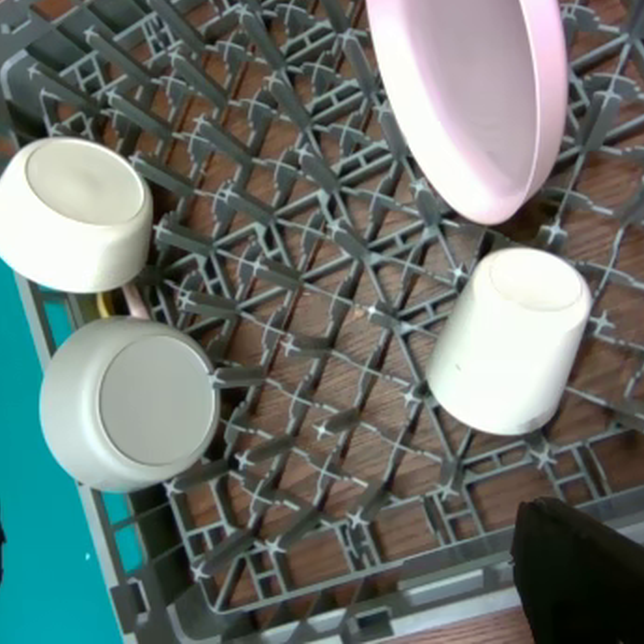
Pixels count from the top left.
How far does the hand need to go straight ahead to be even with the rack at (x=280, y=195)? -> In the gripper's forward direction, the gap from the tips to the rack at (x=280, y=195) measures 369 mm.
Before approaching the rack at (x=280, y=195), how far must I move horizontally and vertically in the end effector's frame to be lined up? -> In the tool frame, pointing the fingers straight at the rack at (x=280, y=195) calls for a shift of 16 mm right and 41 mm down.
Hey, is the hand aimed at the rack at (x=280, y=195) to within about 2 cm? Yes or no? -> No
